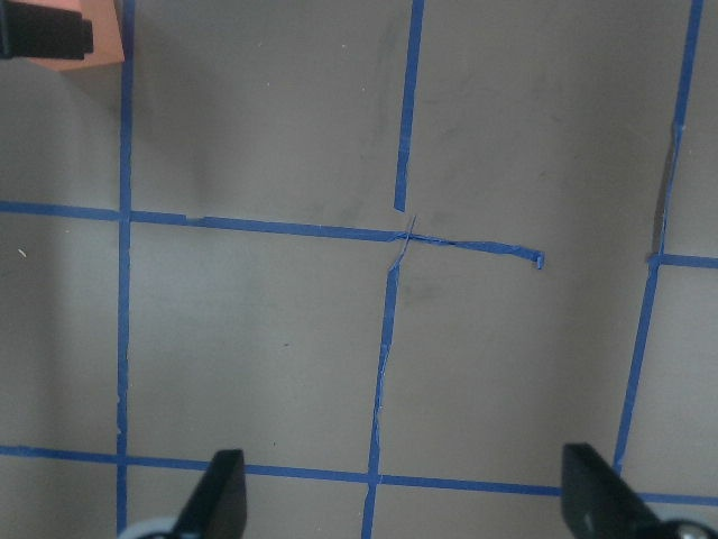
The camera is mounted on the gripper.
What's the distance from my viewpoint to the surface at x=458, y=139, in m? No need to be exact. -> Around 0.46 m.
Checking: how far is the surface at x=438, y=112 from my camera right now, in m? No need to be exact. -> It's 0.45 m away.
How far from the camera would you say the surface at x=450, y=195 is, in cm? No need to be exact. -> Roughly 46 cm from the viewpoint.
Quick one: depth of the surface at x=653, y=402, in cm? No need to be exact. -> Maybe 50 cm.
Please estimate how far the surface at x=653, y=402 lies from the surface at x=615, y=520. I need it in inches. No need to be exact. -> It comes to 18 in.
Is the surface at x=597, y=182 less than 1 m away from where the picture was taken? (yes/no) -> Yes
